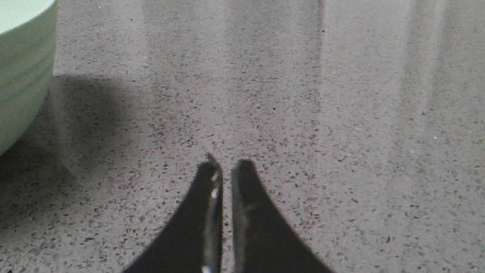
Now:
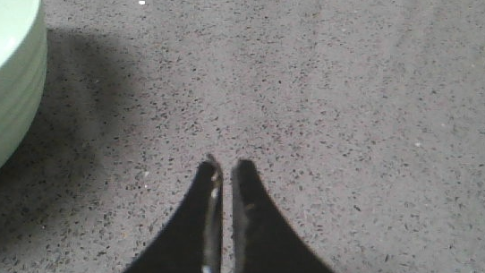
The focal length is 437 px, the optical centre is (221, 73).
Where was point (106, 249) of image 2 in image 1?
[95, 235]
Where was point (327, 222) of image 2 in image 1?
[324, 211]
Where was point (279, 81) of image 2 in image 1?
[274, 108]
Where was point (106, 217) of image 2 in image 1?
[96, 210]
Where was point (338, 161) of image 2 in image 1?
[333, 165]
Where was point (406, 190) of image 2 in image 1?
[404, 185]
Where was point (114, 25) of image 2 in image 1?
[118, 72]
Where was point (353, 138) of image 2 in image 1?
[348, 147]
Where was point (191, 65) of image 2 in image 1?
[189, 98]
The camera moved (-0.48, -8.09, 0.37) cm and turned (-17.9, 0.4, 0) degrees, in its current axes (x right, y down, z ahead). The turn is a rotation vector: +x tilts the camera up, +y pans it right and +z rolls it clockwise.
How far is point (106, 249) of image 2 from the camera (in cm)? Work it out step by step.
In image 1: (95, 235)
Lens distortion: small
Corrected for the turn = (95, 235) rotated by (17.9, -0.4, 0) degrees = (100, 92)
Shift in y = 92 − 249 = -157 px
Pixels from centre = 92 − 73 = 19 px
Depth = (focal length × move down − pixels from centre × move ahead) ÷ shift = (437 × (-8.09) − 19 × 0.37) ÷ (-157) = (-3535.33 − 7.03) ÷ (-157) = -3542.36 ÷ (-157) = 22.6 cm
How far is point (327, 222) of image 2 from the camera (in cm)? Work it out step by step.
In image 1: (324, 211)
Lens distortion: small
Corrected for the turn = (324, 211) rotated by (17.9, -0.4, 0) degrees = (316, 70)
Shift in y = 70 − 222 = -152 px
Pixels from centre = 70 − 73 = -3 px
Depth = (focal length × move down − pixels from centre × move ahead) ÷ shift = (437 × (-8.09) − (-3) × 0.37) ÷ (-152) = (-3535.33 − (-1.11)) ÷ (-152) = -3534.22 ÷ (-152) = 23.3 cm
